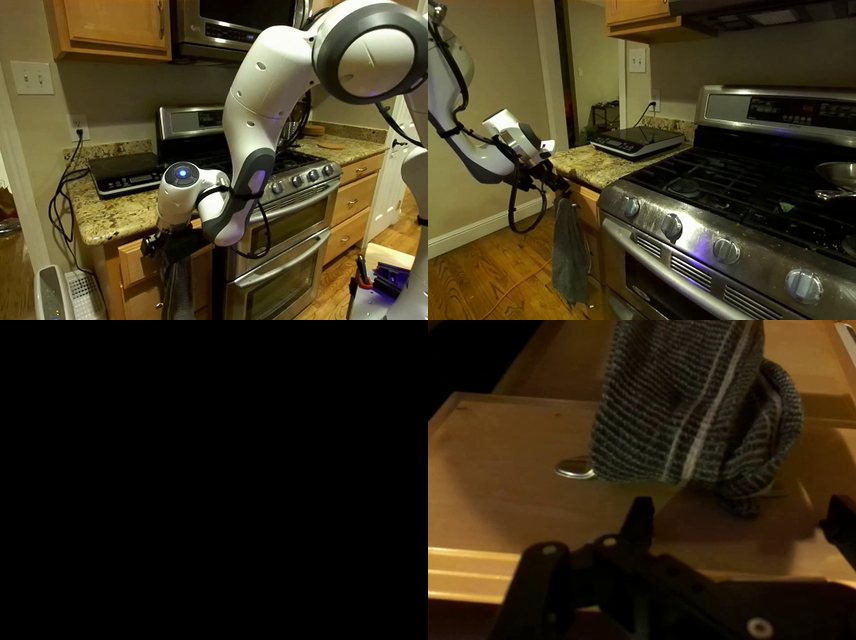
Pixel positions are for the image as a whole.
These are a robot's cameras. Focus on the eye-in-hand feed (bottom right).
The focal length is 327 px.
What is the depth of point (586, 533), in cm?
15.9
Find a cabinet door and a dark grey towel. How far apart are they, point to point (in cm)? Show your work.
Cabinet door: at (806, 355), depth ≈ 36.5 cm
Dark grey towel: at (681, 409), depth ≈ 16.1 cm
Gap across the image ≈ 17.6 cm
Depth gap = 36.5 - 16.1 = 20.4 cm
Total distance = √(gap across the image² + depth gap²) = √(17.6² + 20.4²) = 26.9 cm
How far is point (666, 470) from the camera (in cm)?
15.6
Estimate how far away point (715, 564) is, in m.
0.150
